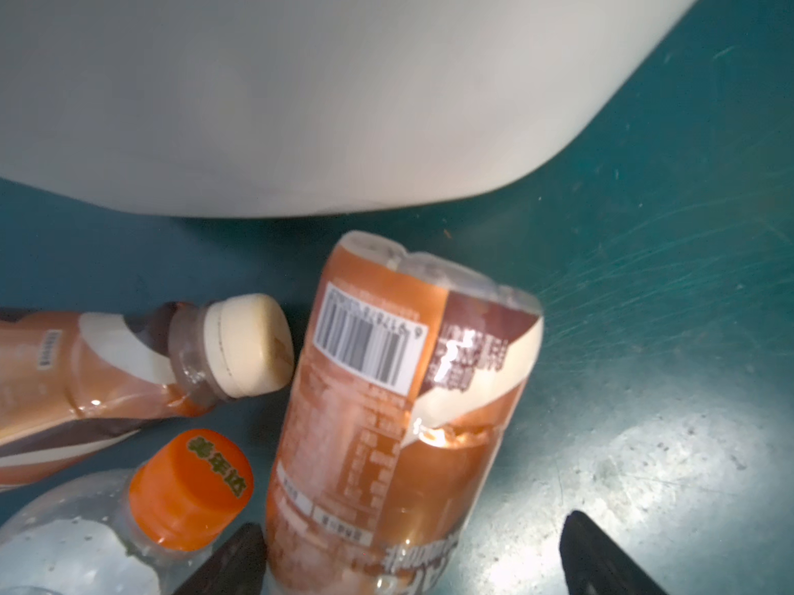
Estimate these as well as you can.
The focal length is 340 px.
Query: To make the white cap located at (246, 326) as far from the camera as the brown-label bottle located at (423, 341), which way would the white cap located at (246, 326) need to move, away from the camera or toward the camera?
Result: toward the camera
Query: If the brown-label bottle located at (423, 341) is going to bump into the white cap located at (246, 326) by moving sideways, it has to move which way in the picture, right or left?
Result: left
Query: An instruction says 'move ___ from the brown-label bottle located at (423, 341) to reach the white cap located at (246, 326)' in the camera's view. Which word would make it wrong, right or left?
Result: right
